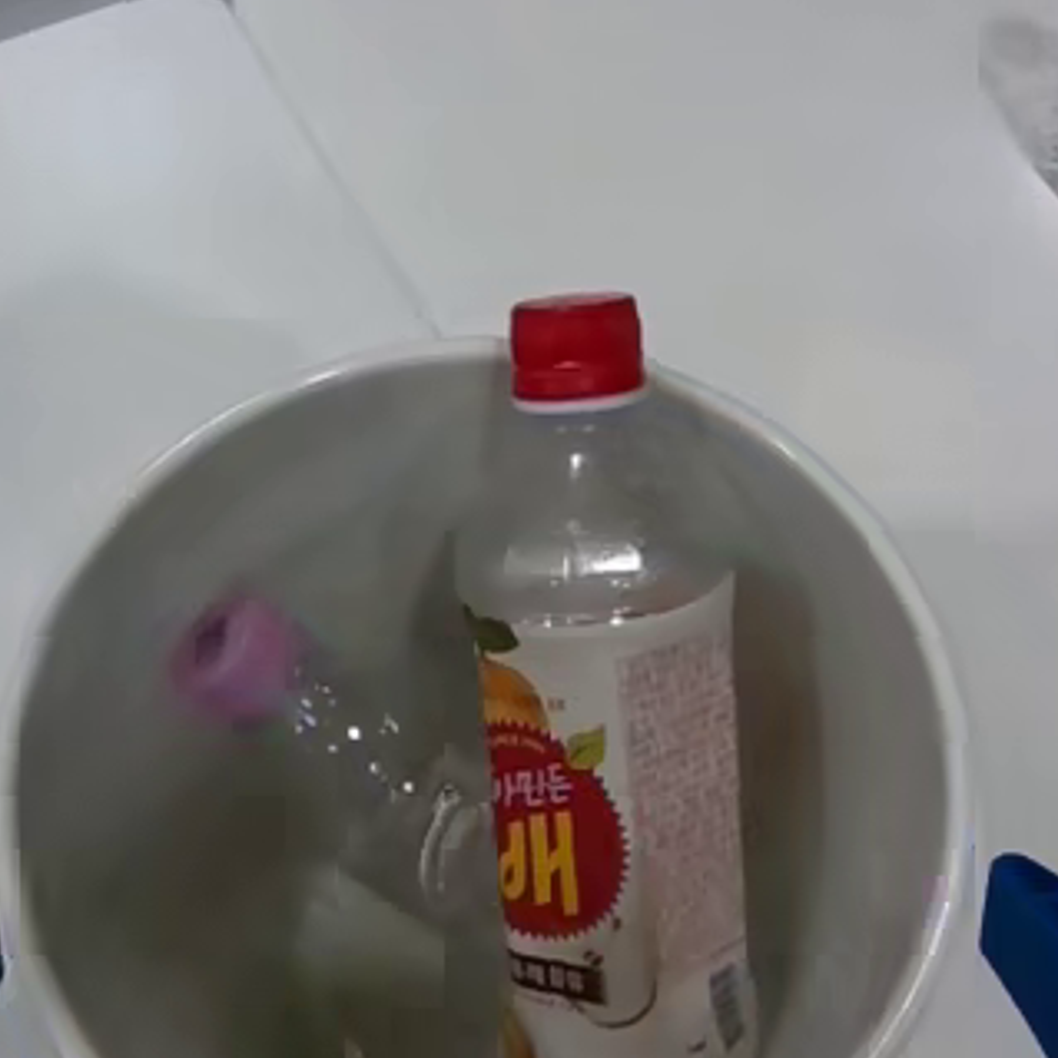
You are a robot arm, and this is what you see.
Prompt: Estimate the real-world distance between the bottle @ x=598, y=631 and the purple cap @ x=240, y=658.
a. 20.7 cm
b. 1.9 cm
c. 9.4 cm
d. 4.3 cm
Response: c

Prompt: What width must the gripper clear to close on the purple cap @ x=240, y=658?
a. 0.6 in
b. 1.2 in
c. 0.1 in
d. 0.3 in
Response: b

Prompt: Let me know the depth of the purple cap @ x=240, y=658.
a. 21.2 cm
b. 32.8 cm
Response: b

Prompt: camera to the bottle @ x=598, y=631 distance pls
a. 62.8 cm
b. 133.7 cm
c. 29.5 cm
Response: c

